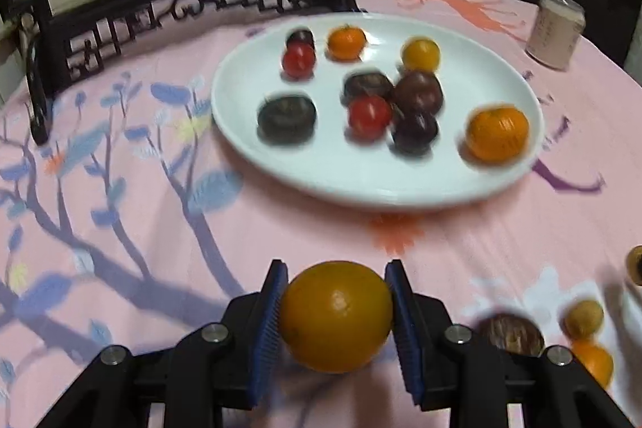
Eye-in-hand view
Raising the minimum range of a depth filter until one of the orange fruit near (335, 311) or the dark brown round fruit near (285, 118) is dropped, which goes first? The orange fruit
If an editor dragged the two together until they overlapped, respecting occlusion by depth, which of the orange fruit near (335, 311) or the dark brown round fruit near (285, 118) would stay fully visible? The orange fruit
